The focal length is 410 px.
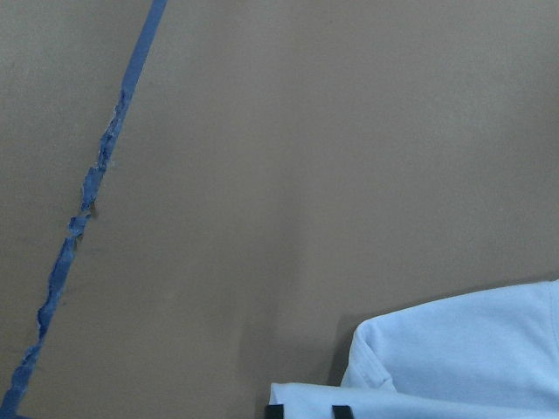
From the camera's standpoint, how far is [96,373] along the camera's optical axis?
0.220 metres

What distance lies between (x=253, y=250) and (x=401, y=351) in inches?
3.94

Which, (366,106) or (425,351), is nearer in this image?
(425,351)

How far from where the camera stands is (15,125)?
259 millimetres

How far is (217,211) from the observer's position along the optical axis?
246mm

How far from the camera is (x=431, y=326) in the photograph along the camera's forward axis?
0.228 m

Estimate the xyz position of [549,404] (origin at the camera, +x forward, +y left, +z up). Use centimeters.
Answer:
(21.8, -14.6, -10.4)

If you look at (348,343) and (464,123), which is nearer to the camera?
(348,343)

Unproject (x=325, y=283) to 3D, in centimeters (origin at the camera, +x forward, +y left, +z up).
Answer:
(23.5, -2.6, -4.1)

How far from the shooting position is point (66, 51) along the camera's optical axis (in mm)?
274

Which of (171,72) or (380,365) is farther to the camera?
(171,72)

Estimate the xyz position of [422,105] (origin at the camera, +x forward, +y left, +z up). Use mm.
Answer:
(268, -94, 71)

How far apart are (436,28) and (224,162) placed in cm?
17.8

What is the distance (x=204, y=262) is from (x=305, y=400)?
9.7 cm

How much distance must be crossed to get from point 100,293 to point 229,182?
9.8 cm

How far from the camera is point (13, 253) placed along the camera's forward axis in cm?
23.7

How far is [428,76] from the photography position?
27.4 cm

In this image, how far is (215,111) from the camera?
0.264m

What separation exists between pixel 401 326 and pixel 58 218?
0.690ft

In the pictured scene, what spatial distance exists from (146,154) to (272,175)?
8.1cm

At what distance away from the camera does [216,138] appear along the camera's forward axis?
0.849 ft
